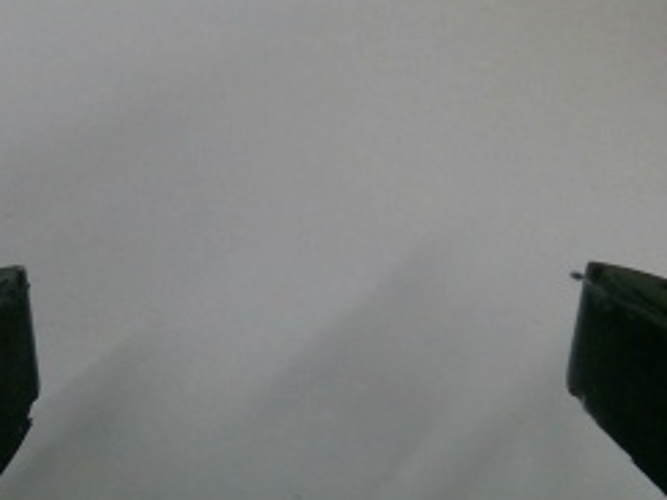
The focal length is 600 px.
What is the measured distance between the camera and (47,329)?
11.7 cm

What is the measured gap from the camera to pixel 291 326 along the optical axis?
12.8 centimetres

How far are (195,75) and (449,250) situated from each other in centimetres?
8.1

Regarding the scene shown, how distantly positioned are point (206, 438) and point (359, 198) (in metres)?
0.068

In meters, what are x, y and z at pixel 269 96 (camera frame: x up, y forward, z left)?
(0.041, 0.158, 0.018)

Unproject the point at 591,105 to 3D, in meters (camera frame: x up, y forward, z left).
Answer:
(0.040, 0.177, -0.070)

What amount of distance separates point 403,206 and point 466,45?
63mm

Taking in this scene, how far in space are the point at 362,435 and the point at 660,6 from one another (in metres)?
0.171

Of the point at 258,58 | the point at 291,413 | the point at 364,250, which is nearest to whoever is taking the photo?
the point at 291,413

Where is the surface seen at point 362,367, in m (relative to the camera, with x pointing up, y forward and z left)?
(-0.025, 0.126, -0.005)

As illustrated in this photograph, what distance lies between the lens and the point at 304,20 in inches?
6.88

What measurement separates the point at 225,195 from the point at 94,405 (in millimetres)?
57

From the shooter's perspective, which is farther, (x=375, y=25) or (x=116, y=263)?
(x=375, y=25)

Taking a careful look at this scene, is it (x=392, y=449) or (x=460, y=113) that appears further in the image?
(x=460, y=113)

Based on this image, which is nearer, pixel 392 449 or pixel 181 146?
pixel 392 449

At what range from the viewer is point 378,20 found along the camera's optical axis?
18.0 centimetres

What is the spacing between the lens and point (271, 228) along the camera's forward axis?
0.455 feet

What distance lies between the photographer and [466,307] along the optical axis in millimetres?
138

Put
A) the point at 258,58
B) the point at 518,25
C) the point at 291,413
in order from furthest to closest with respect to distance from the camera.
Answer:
the point at 518,25, the point at 258,58, the point at 291,413

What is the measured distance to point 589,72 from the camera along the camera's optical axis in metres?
0.183

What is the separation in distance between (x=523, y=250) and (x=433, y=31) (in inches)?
2.91

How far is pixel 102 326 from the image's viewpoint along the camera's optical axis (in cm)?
11.9

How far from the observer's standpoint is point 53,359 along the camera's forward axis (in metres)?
0.114
